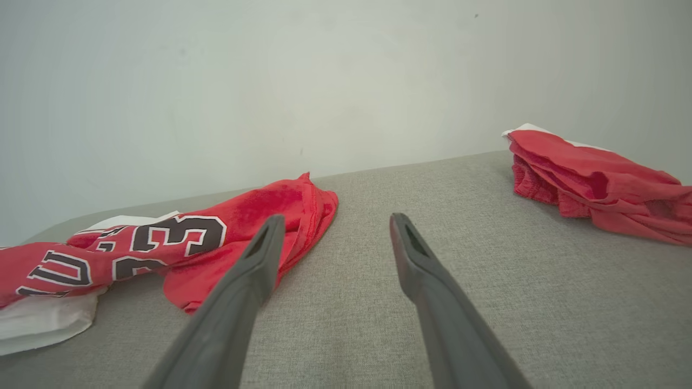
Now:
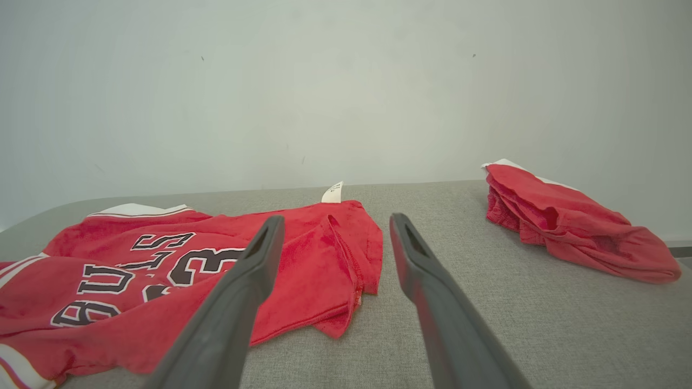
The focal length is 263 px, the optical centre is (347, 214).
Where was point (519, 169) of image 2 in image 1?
[546, 133]
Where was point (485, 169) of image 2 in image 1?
[508, 137]
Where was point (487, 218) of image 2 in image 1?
[516, 192]
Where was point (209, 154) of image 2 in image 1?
[202, 155]
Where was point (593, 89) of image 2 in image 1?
[610, 41]
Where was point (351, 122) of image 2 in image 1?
[349, 104]
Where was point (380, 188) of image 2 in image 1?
[389, 171]
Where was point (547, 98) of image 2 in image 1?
[561, 55]
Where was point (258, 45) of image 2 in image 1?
[240, 29]
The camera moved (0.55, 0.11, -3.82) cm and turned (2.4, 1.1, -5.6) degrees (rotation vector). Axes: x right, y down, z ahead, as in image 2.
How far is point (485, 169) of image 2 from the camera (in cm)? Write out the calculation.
Same point in image 1: (508, 137)
Lens distortion: small
With the camera's turn undone = (508, 137) rotated by (-2.4, -1.1, 5.6) degrees = (506, 165)
Parallax in x = 506 - 485 = 21 px
Pixels from centre = 506 - 347 = 159 px
Depth = (focal length × move right - pixels from centre × move ahead) / parallax = (263 × 0.55 - 159 × (-3.82)) / 21 = (144.65 - (-607.38)) / 21 = 752.03 / 21 = 35.8 cm
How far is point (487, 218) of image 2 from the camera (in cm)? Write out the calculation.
Same point in image 1: (516, 192)
Lens distortion: small
With the camera's turn undone = (516, 192) rotated by (-2.4, -1.1, 5.6) degrees = (510, 219)
Parallax in x = 510 - 487 = 23 px
Pixels from centre = 510 - 347 = 163 px
Depth = (focal length × move right - pixels from centre × move ahead) / parallax = (263 × 0.55 - 163 × (-3.82)) / 23 = (144.65 - (-622.66)) / 23 = 767.31 / 23 = 33.4 cm
